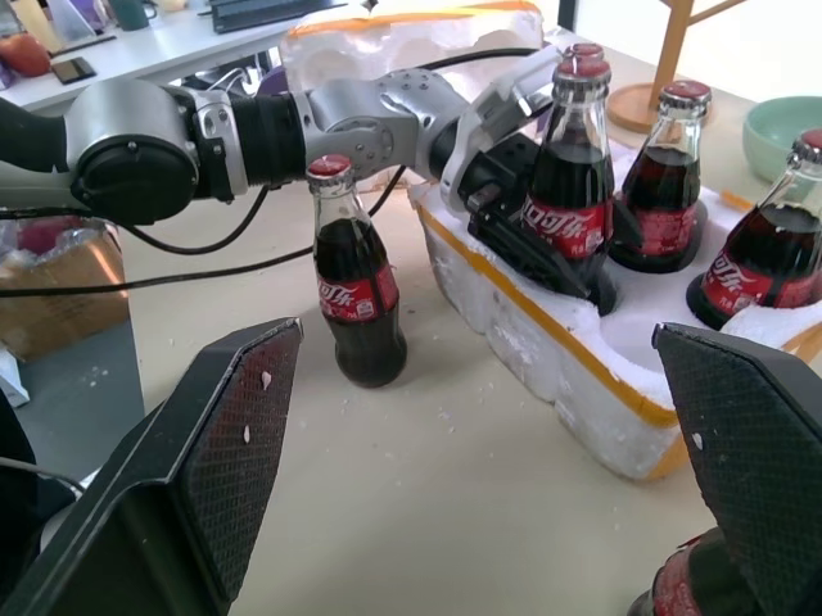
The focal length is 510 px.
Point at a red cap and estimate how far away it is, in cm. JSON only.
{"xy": [329, 166], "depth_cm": 28.2}
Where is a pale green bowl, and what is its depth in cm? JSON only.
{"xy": [775, 122], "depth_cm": 54.0}
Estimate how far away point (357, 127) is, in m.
0.323
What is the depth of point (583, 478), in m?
0.326
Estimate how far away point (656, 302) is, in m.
0.333
